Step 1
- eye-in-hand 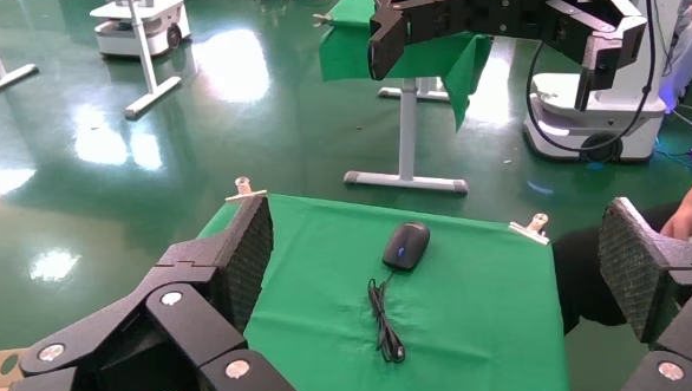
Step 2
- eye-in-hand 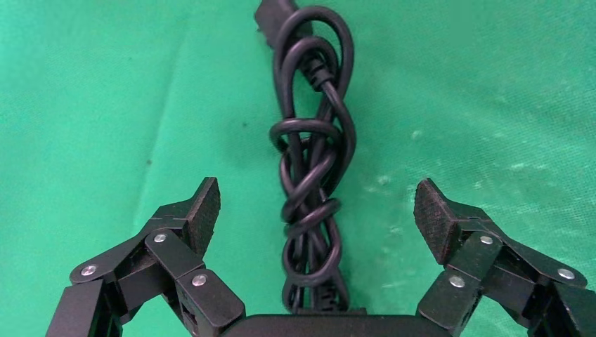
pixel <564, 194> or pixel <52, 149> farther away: Pixel <52, 149>
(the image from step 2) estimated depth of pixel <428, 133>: 0.17 meters
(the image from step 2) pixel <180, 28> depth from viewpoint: 0.18 meters
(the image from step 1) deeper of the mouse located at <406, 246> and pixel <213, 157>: Pixel <213, 157>
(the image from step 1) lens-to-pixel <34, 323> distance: 1.51 meters
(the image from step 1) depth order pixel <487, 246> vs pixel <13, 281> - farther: Pixel <13, 281>
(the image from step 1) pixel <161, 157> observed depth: 2.26 meters
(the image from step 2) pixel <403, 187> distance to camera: 0.17 meters
